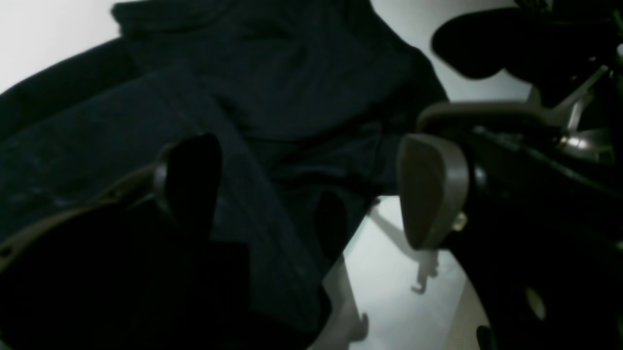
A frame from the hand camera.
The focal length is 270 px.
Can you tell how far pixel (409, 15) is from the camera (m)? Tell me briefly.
About 0.307 m from the camera.

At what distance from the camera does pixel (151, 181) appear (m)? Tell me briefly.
Its depth is about 0.067 m.

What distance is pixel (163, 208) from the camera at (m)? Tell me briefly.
The depth is 0.067 m.

